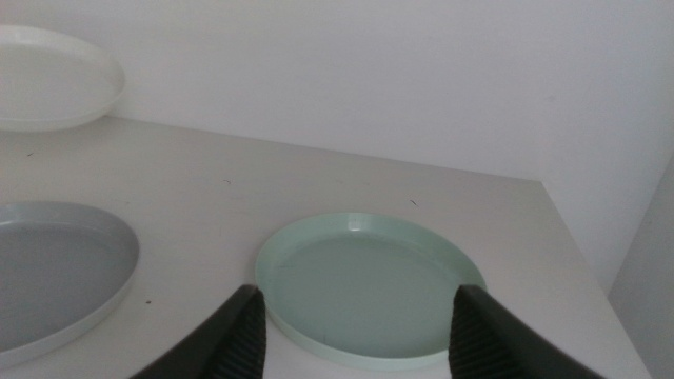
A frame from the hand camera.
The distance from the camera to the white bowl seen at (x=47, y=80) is 0.629m.
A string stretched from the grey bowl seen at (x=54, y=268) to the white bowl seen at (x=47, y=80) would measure 0.361m.
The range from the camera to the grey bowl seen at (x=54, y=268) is 0.377m.
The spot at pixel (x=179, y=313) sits 0.355m from the camera.
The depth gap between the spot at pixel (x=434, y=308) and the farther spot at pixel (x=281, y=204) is 0.118m.
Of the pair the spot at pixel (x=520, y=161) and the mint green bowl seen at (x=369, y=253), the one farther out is the spot at pixel (x=520, y=161).
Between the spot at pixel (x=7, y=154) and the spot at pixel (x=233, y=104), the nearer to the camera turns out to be the spot at pixel (x=7, y=154).
